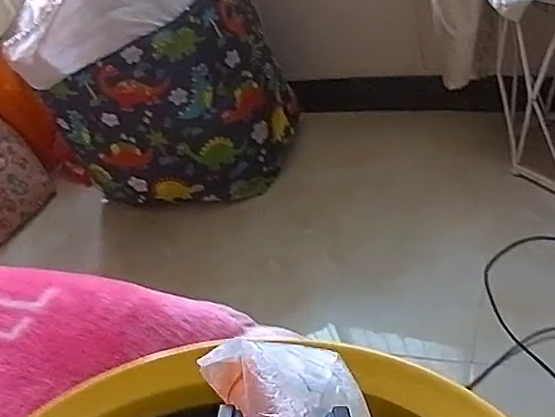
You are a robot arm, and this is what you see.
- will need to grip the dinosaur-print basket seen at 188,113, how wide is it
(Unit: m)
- 0.502 m.
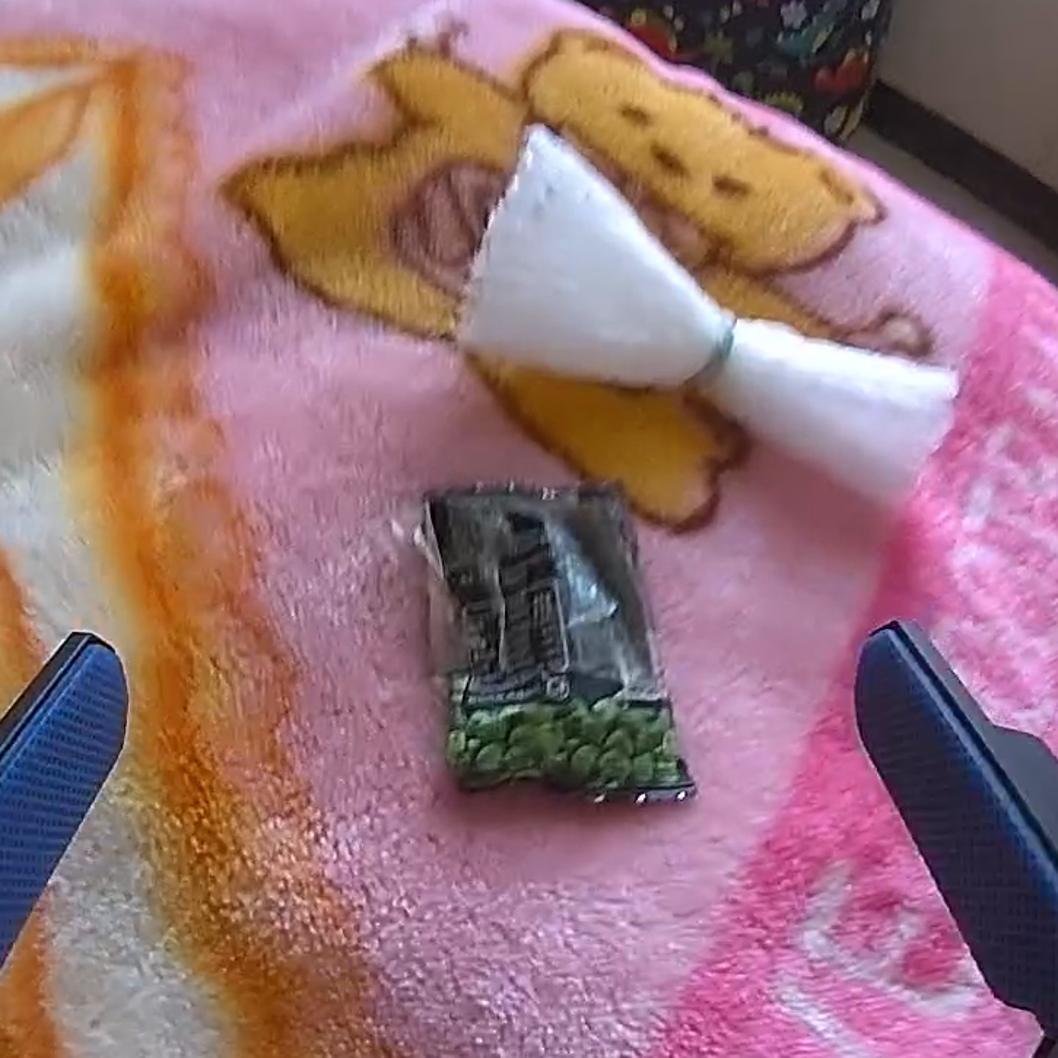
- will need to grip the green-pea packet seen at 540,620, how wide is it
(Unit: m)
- 0.044 m.
